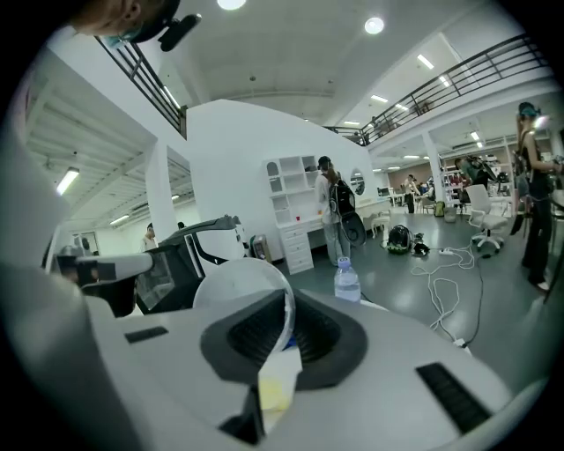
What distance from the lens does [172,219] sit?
52.52 inches

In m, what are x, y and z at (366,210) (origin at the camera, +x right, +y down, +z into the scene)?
(1.515, -0.267, 2.338)

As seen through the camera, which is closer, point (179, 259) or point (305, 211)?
point (179, 259)

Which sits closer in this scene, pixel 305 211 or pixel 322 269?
pixel 322 269

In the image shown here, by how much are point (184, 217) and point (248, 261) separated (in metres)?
5.053

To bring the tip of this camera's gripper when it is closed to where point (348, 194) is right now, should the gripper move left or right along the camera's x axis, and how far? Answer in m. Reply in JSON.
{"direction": "right", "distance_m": 0.812}

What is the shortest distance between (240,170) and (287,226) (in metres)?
1.342

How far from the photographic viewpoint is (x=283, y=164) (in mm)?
2222

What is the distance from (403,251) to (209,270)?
7.924 feet

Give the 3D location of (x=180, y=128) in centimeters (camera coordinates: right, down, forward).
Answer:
(-220.3, -196.8, 191.4)

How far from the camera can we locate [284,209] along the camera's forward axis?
2233 millimetres

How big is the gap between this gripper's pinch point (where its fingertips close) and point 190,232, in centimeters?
111.1

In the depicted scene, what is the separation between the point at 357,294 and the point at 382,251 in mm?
2129

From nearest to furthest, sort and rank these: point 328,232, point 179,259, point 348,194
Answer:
1. point 179,259
2. point 348,194
3. point 328,232

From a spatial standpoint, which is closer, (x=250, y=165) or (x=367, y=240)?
(x=250, y=165)

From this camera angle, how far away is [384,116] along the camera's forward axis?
3.335m

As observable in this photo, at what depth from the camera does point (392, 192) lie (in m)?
5.200

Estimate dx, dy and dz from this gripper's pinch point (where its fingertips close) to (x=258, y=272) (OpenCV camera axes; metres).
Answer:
(-0.022, -0.004, 0.021)

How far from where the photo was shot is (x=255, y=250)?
172.1cm

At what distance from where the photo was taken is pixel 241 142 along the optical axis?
7.061ft

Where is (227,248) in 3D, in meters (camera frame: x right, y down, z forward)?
(-0.492, 0.206, 1.026)

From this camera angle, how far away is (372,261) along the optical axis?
1.734 meters

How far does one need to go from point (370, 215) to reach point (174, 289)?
300.8 centimetres

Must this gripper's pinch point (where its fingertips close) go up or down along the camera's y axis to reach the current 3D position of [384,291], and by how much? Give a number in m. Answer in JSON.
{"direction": "down", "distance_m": 0.647}

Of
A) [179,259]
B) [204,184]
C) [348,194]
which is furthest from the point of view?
[204,184]

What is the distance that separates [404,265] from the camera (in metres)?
1.345

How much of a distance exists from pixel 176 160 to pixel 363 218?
12.251 ft
